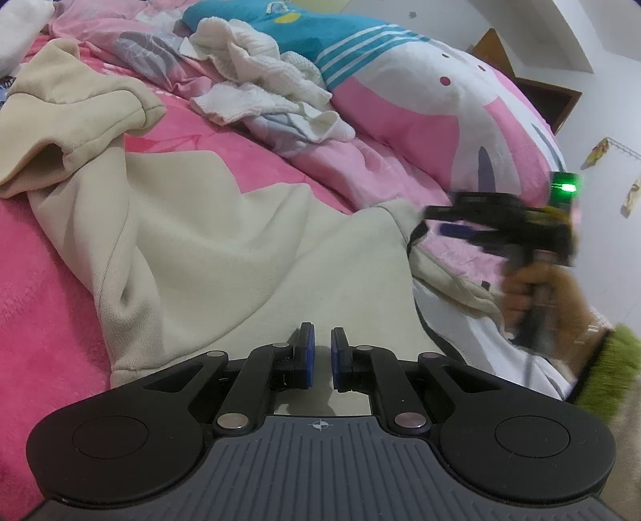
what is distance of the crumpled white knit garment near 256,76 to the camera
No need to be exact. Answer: The crumpled white knit garment near 256,76 sits about 15 in away.
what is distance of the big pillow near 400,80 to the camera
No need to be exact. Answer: The big pillow near 400,80 sits about 19 in away.
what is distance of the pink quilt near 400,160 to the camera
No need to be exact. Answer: The pink quilt near 400,160 sits about 23 in away.
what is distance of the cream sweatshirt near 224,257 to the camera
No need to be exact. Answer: The cream sweatshirt near 224,257 sits about 6 in away.
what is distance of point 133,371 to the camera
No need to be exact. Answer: Point 133,371 sits about 3 in away.
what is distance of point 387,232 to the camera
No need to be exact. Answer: Point 387,232 sits about 11 in away.
